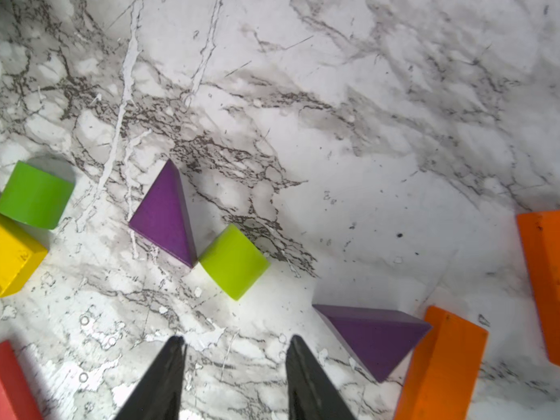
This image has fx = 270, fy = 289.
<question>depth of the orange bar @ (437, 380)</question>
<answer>0.176 meters</answer>
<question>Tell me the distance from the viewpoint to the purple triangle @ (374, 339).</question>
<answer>0.155 meters</answer>
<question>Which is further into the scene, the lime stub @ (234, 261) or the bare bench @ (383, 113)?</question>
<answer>the bare bench</answer>
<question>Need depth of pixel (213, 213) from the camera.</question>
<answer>0.172 meters</answer>
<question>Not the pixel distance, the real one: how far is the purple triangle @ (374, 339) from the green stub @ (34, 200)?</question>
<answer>0.204 meters</answer>
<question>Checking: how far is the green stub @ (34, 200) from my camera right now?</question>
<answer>0.138 meters</answer>
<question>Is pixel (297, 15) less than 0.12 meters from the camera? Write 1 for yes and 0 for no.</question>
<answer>0</answer>
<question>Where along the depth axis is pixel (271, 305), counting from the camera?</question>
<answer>0.174 meters</answer>
